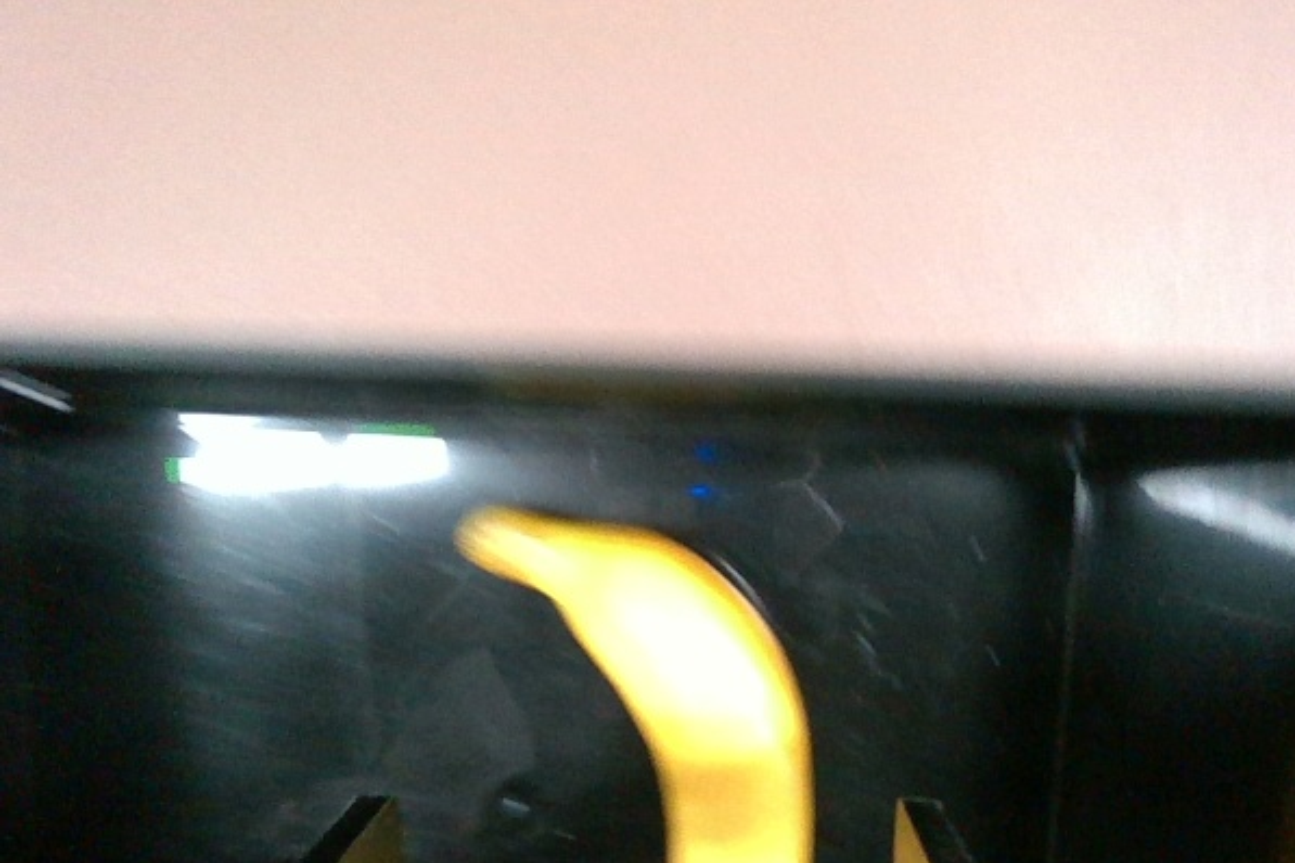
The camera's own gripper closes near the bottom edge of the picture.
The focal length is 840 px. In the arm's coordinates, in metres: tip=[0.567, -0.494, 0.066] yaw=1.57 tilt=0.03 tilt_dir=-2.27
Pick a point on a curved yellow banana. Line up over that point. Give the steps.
Curved yellow banana: pixel (701, 675)
Where the gripper would land: (660, 785)
Error right in the picture ≈ 0.010 m
Error up in the picture ≈ 0.026 m
Picture right, in the arm's axes = (cos(yaw), sin(yaw)) = (cos(1.57), sin(1.57)) = (0.001, 1.000)
Picture up, in the arm's axes = (-sin(yaw), cos(yaw)) = (-1.000, 0.001)
Move = error right * picture right + error up * picture up = 0.010 * (0.001, 1.000) + 0.026 * (-1.000, 0.001) = (-0.026, 0.010) m
Target = tip + move = (0.567, -0.494) + (-0.026, 0.010) = (0.541, -0.484) m
Length of the move = sqrt((-0.026)^2 + 0.010^2) = 0.028 m
Lined up already (within 0.02 m)? 0.028 >= 0.02, so no
